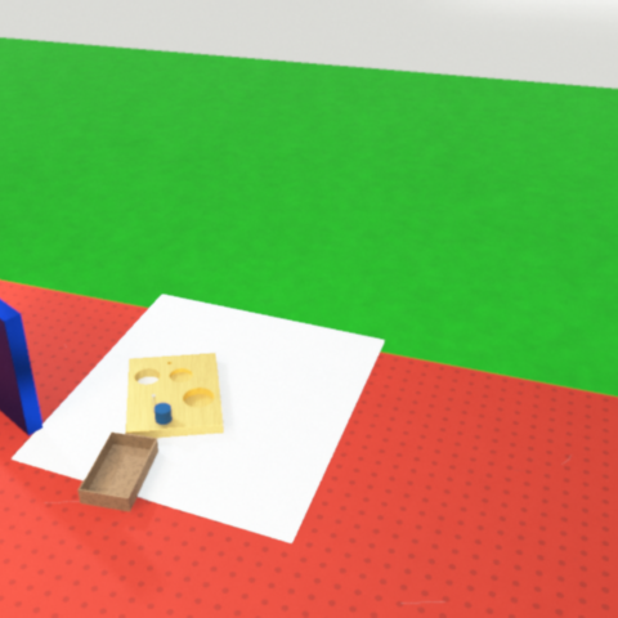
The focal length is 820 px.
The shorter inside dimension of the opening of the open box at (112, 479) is 5.1 centimeters.
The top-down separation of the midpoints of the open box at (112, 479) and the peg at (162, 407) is 8.7 centimeters.
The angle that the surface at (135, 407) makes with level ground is 0°.
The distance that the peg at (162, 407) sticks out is 1.7 centimeters.
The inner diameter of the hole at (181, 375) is 2.8 centimeters.
